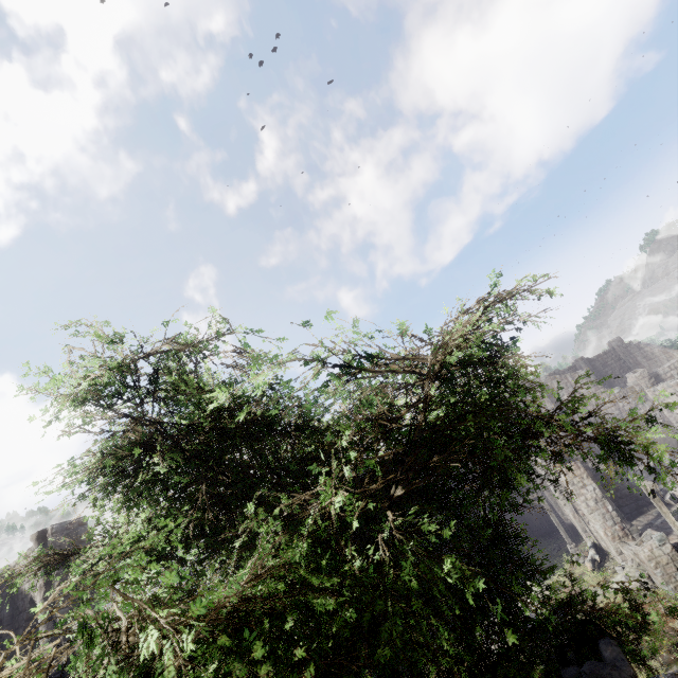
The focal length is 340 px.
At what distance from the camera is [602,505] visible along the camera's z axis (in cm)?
2030

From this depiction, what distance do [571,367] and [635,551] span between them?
33.3m

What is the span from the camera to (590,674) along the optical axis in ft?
12.6

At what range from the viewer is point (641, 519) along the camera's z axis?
23172 millimetres

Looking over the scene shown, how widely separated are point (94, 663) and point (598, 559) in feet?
93.8

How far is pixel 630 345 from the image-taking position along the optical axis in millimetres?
40906

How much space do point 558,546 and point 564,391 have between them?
1568 centimetres

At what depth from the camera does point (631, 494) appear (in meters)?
24.3

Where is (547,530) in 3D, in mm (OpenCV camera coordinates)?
(20379, 18720, 33188)

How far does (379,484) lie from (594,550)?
27725 millimetres

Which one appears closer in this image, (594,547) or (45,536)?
(45,536)

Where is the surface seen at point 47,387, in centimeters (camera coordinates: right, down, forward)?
(-302, 50, 351)

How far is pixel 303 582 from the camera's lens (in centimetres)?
280

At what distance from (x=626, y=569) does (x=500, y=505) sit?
19.7m

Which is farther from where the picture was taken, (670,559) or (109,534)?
(670,559)

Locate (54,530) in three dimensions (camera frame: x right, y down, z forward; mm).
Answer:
(-11295, 7593, 13461)

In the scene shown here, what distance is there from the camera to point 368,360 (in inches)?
125

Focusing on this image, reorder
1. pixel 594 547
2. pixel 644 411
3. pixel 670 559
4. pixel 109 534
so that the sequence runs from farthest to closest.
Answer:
pixel 644 411, pixel 594 547, pixel 670 559, pixel 109 534

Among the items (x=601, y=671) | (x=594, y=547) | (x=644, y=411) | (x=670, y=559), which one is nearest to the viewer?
(x=601, y=671)

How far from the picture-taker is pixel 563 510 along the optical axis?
2842cm

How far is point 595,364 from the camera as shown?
144ft

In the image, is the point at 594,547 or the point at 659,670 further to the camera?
the point at 594,547

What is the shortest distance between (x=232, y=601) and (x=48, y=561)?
529 centimetres
